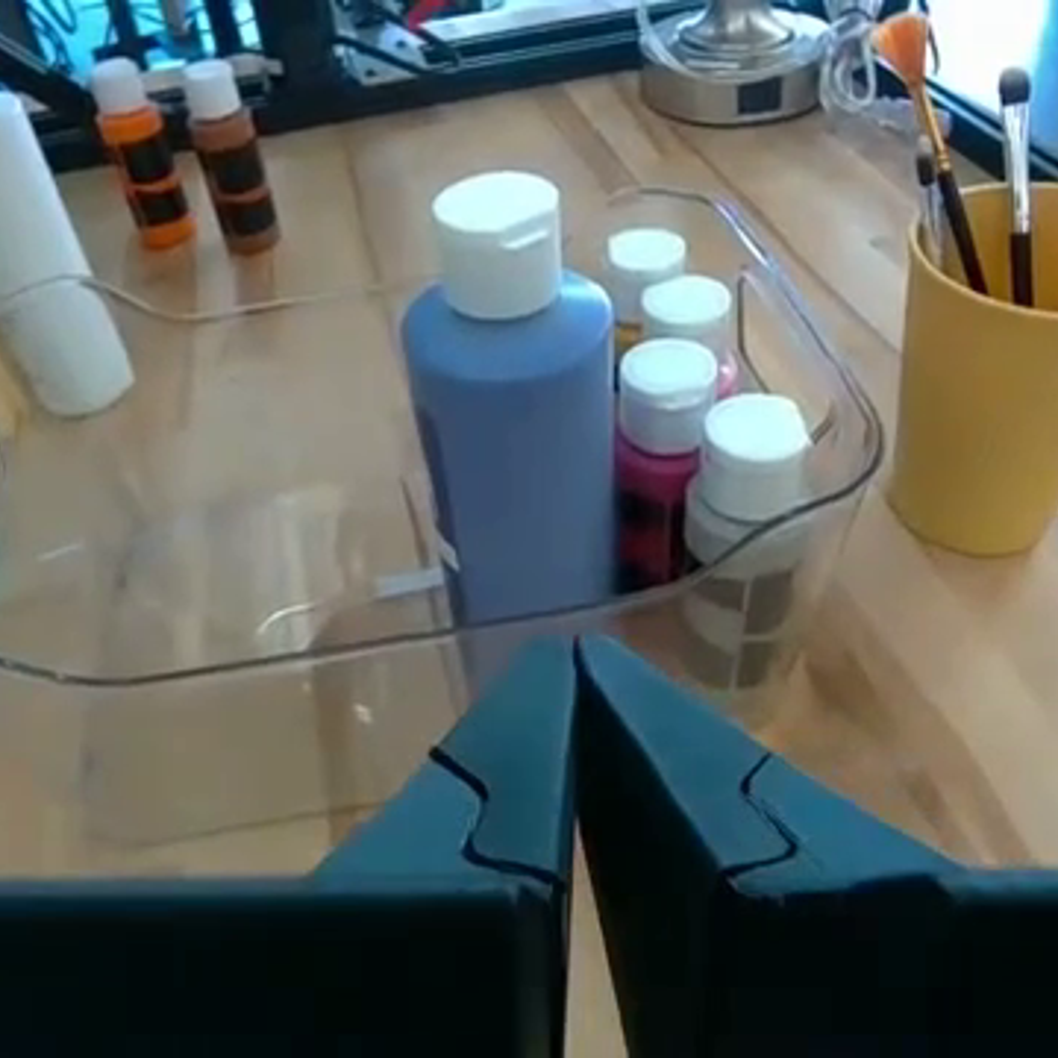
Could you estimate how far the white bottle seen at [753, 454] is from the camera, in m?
Roughly 0.235 meters.
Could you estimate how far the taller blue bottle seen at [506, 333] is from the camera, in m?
Roughly 0.211 meters.
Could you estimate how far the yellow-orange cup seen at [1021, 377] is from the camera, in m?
Roughly 0.275 meters.
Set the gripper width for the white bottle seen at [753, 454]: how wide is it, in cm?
I'd estimate 3.3 centimeters.
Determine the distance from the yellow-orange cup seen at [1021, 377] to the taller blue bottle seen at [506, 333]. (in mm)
Best guess: 163 millimeters.
